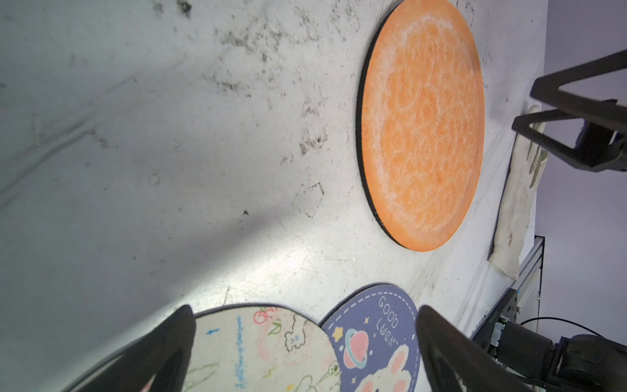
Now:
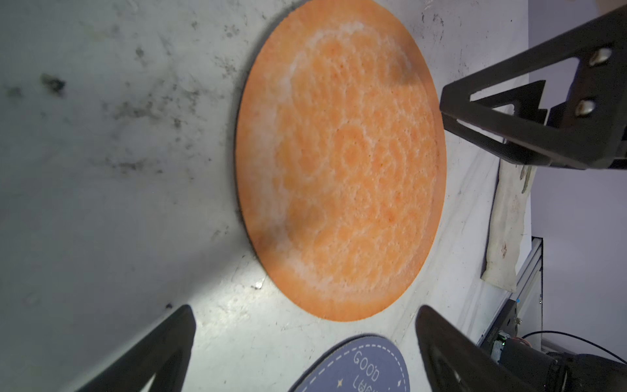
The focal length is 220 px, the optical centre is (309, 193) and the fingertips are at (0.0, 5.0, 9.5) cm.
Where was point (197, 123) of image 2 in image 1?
[278, 60]
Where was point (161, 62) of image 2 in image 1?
[257, 3]
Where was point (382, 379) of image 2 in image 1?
[400, 328]
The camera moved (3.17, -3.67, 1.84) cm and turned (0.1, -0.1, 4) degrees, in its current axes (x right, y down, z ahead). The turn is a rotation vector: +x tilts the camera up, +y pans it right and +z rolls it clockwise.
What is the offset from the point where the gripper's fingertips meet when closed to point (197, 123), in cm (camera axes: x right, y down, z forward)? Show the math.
In image 1: (278, 60)
Lens distortion: small
Corrected for the turn = (278, 60) rotated by (-0.1, 0.1, -4) degrees = (269, 63)
Parallax in x = 269 - 197 = 72 px
Pixels from centre = 269 - 309 = -40 px
Depth = (focal length * move right - pixels from centre * move ahead) / parallax = (220 * 3.17 - (-40) * 1.84) / 72 = (697.4 - (-73.6)) / 72 = 771 / 72 = 10.7 cm
Right of the camera ~ -5.5 cm
Down from the camera ~ -3.2 cm
Offset = (right, down, depth) - fingertips = (-5.5, -3.2, 10.7) - (0.0, 5.0, 9.5) = (-5.5, -8.2, 1.2) cm
Between the fingers? no
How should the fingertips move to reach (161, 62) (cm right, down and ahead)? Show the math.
In image 1: (257, 3)
Lens distortion: small
Corrected for the turn = (257, 3) rotated by (-0.1, 0.1, -4) degrees = (244, 8)
Parallax in x = 244 - 161 = 83 px
Pixels from centre = 244 - 309 = -65 px
Depth = (focal length * move right - pixels from centre * move ahead) / parallax = (220 * 3.17 - (-65) * 1.84) / 83 = (697.4 - (-119.6)) / 83 = 817 / 83 = 9.8 cm
Right of the camera ~ -6.6 cm
Down from the camera ~ -5.5 cm
Offset = (right, down, depth) - fingertips = (-6.6, -5.5, 9.8) - (0.0, 5.0, 9.5) = (-6.6, -10.5, 0.3) cm
Between the fingers? no
